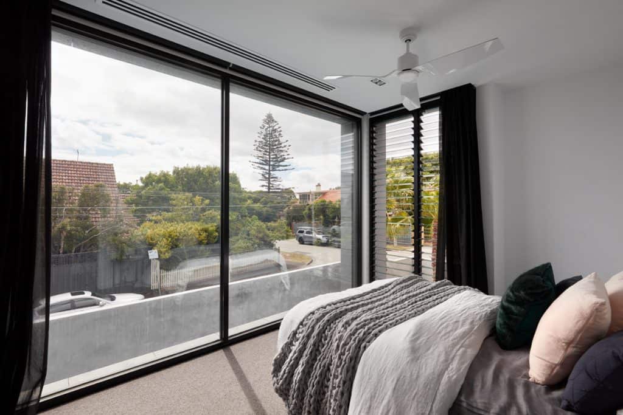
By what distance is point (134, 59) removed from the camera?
2457 mm

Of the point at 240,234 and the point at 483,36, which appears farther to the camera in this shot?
the point at 240,234

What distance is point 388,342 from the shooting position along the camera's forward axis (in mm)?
1512

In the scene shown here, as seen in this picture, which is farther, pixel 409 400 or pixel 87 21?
pixel 87 21

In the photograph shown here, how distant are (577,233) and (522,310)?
83.7 inches

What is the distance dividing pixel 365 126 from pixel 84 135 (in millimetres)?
3268

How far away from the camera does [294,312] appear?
6.56 ft

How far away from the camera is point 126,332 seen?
245 centimetres

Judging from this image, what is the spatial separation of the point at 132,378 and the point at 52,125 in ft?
6.30

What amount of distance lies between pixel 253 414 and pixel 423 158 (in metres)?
3.18

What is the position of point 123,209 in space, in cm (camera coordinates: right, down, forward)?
(-144, 2, 240)

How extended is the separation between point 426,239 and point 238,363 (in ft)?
8.25

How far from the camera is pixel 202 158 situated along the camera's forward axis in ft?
9.29

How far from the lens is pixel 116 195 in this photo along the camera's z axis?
7.75 feet

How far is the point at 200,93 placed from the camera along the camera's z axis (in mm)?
2828

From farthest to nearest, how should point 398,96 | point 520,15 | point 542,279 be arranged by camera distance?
1. point 398,96
2. point 520,15
3. point 542,279

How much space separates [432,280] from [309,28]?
301 centimetres

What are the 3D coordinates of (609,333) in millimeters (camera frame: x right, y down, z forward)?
(1224, 518, 1289)

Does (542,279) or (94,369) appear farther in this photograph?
(94,369)

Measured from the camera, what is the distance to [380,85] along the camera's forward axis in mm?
3305

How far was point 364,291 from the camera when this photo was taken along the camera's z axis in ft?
7.29

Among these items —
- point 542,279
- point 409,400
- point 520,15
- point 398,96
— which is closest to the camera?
point 409,400

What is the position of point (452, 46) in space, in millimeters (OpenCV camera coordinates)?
(1114, -1270, 2469)
